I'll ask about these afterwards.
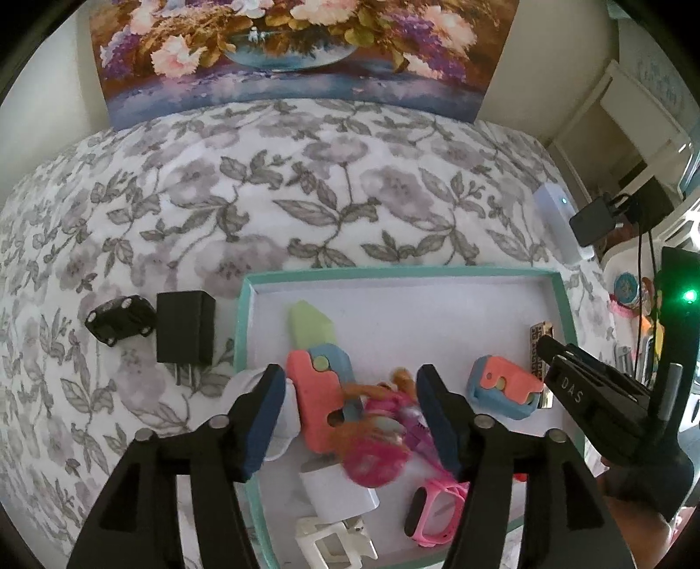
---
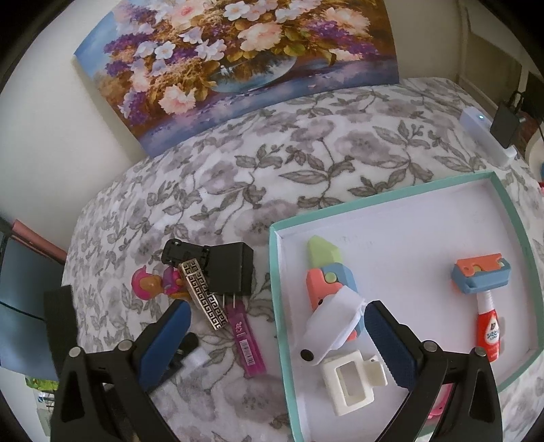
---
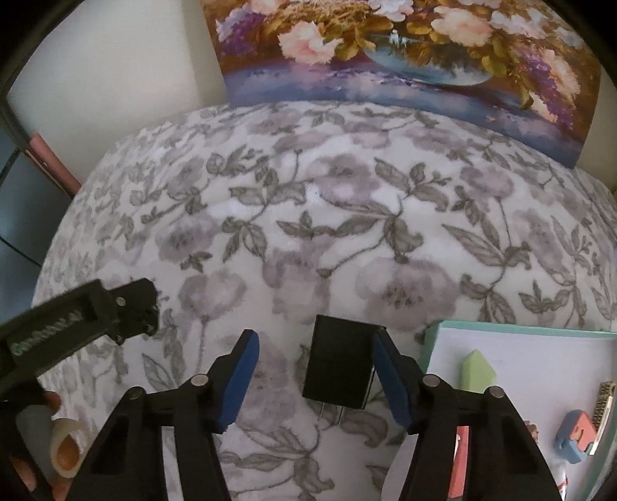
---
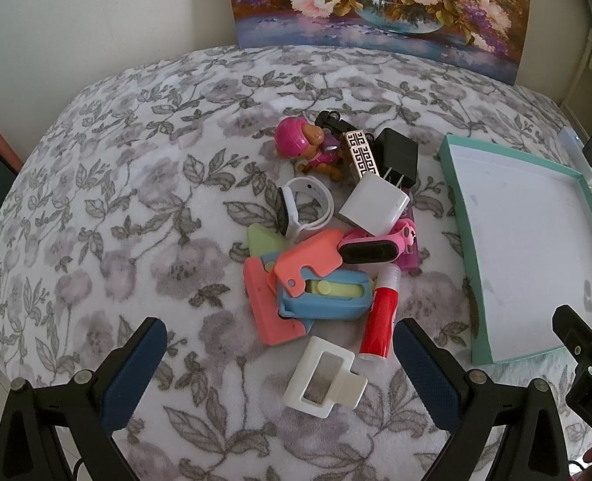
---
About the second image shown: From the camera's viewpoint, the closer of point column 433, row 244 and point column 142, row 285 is point column 433, row 244.
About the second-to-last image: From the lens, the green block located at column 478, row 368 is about 11 cm away.
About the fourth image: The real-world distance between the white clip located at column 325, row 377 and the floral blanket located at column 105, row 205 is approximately 30 cm.
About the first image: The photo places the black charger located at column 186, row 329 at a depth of 16 cm.
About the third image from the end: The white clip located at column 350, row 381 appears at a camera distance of 13 cm.
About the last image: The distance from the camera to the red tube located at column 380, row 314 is 17 cm.
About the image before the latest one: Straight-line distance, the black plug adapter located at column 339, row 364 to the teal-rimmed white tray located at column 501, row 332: 11 cm.
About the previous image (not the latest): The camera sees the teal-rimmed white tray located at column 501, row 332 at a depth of 12 cm.
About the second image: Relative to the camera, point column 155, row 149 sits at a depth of 40 cm.
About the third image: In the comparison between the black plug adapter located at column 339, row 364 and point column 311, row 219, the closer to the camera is the black plug adapter located at column 339, row 364.
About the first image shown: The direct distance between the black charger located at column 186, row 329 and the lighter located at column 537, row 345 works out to 26 cm.
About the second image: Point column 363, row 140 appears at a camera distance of 24 cm.
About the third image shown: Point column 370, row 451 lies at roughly 12 cm from the camera.
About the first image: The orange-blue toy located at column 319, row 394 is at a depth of 16 cm.
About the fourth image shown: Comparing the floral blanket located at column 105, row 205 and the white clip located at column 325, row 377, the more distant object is the floral blanket.
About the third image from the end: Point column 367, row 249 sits 19 cm from the camera.
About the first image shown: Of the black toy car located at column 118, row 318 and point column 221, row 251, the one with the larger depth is point column 221, row 251.
